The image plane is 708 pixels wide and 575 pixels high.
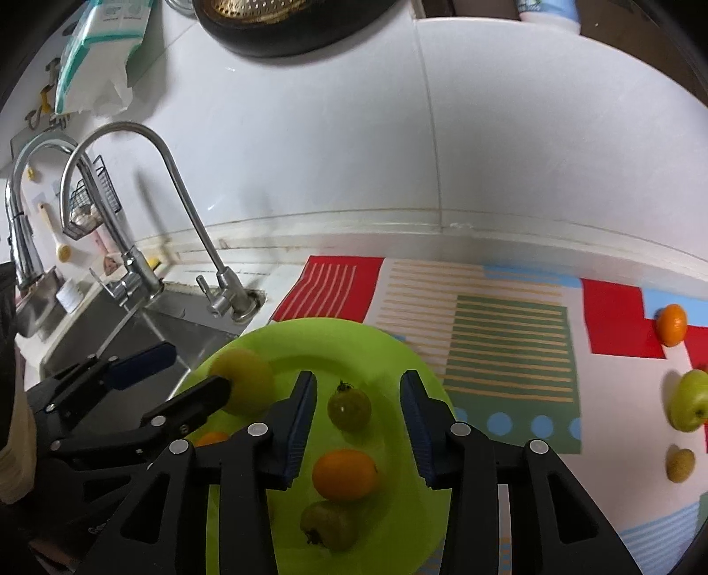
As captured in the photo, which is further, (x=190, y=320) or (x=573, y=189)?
(x=190, y=320)

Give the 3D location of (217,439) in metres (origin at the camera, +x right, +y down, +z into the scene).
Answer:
(-0.093, 0.090, 0.148)

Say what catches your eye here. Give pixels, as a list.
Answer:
- apple (688, 400)

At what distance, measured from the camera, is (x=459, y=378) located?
18.0 cm

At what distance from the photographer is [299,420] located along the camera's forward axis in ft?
0.280

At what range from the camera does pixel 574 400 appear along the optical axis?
0.458ft

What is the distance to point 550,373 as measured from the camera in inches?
6.34

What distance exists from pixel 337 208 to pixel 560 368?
0.866 ft

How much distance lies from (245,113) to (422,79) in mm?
188

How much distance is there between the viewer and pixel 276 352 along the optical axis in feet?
0.710

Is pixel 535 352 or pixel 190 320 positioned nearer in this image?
pixel 535 352

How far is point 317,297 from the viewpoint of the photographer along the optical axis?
0.876ft

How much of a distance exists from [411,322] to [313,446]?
127 mm

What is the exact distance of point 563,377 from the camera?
155mm

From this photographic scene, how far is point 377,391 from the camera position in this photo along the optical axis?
17.4 centimetres

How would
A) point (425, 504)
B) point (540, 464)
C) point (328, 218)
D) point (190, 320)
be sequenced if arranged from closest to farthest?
point (540, 464)
point (425, 504)
point (328, 218)
point (190, 320)

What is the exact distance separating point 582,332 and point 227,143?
0.421m

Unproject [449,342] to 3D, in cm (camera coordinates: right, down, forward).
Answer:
(7.2, 3.0, 20.4)
